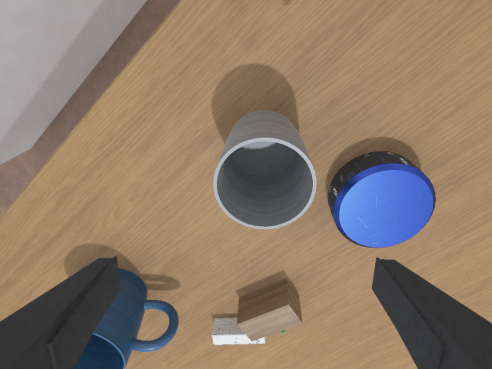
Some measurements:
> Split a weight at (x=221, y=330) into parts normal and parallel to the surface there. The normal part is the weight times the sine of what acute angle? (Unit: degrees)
roughly 0 degrees
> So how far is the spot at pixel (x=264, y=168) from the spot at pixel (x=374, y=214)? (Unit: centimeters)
roughly 10.4 centimetres
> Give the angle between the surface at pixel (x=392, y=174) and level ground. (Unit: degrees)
roughly 0 degrees
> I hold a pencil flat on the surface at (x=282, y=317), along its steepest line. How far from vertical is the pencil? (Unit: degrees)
roughly 90 degrees
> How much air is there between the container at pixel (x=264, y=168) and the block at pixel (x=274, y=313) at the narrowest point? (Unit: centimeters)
roughly 12.6 centimetres
